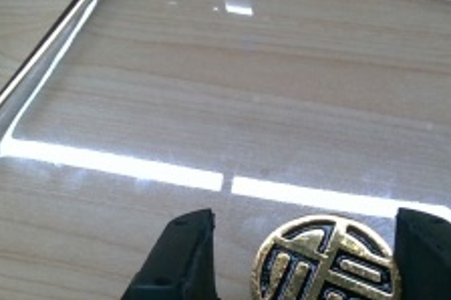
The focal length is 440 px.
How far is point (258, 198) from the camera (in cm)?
13.6
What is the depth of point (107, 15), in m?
0.167
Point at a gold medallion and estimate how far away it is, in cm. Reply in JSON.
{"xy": [327, 284], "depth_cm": 9.7}
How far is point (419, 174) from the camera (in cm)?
13.5
